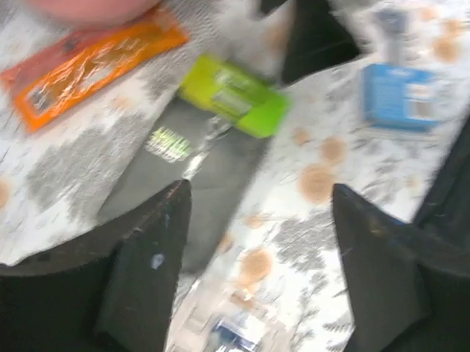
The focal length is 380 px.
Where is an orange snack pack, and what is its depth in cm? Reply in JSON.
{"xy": [46, 84], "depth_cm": 35.1}
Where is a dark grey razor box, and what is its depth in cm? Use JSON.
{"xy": [220, 180], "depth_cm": 32.3}
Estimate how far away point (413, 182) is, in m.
0.422
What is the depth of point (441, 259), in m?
0.074
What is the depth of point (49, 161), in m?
0.347
